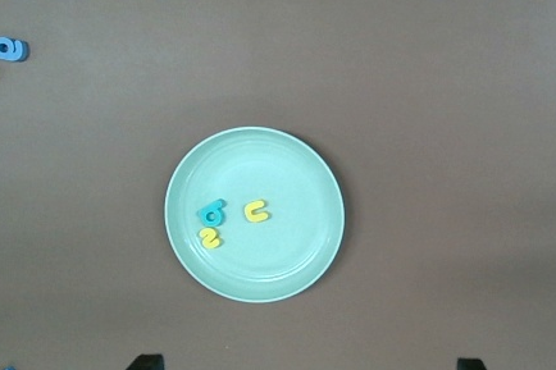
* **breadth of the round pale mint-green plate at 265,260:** 19.7 centimeters.
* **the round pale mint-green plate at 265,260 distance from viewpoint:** 57.5 centimeters.
